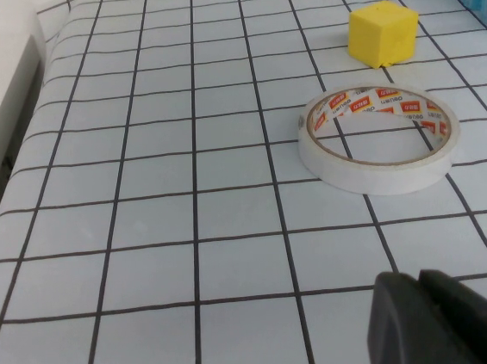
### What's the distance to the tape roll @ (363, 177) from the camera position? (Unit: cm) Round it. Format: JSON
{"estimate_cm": 31}

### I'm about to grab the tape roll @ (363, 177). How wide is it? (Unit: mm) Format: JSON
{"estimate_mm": 94}

